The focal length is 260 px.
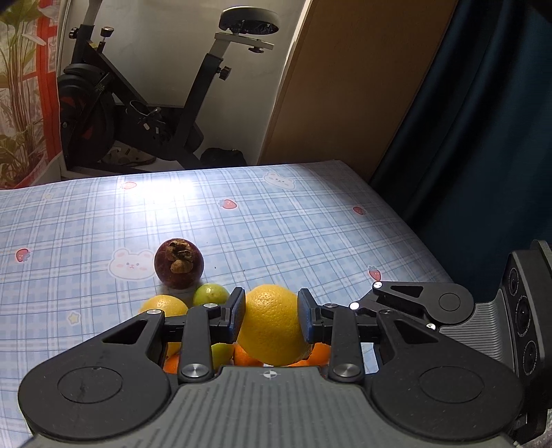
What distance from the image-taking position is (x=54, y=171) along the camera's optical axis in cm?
80.4

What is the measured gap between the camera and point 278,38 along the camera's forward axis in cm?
91.3

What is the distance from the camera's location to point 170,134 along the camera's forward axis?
92.3 cm

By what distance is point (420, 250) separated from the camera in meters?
0.49

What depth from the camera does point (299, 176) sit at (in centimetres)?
54.7

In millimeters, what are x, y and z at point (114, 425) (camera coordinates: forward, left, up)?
(35, 33, -41)

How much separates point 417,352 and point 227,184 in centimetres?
44.2

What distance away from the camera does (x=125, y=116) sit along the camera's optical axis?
0.86 m

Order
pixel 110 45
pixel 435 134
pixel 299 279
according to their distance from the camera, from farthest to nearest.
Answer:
pixel 110 45, pixel 435 134, pixel 299 279

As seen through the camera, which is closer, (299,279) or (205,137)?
(299,279)

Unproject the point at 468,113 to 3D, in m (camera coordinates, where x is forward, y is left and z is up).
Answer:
(0.405, -0.444, 0.271)

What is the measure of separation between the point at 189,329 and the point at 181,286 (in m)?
0.21

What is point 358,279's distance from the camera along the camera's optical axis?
389mm

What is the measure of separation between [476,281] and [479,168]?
0.797ft

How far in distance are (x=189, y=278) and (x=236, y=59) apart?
111.5 centimetres

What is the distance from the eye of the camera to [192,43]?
908mm

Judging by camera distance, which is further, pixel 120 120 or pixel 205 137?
pixel 205 137

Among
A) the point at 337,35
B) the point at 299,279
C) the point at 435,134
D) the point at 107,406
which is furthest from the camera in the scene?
the point at 435,134

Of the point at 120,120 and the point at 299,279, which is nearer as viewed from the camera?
the point at 299,279

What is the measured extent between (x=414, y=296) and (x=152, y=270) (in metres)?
0.30

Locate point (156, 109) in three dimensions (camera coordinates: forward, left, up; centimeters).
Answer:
(68.6, 36.3, 39.1)

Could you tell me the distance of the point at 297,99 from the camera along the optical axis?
0.55 meters

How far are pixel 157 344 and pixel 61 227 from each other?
0.36 metres
